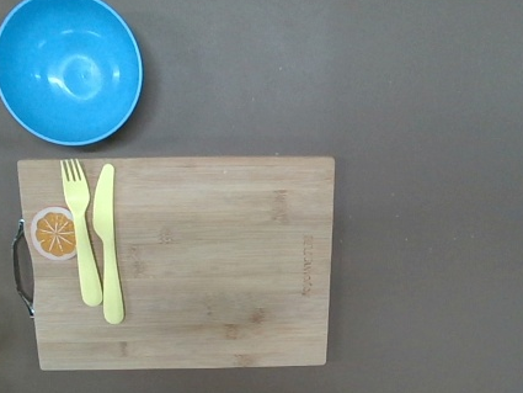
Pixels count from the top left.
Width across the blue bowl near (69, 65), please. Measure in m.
0.14 m
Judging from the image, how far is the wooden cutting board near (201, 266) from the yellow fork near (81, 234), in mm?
130 mm
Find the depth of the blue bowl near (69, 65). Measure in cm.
46 cm
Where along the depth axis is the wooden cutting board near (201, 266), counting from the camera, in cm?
52 cm
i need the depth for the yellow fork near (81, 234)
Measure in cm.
50 cm
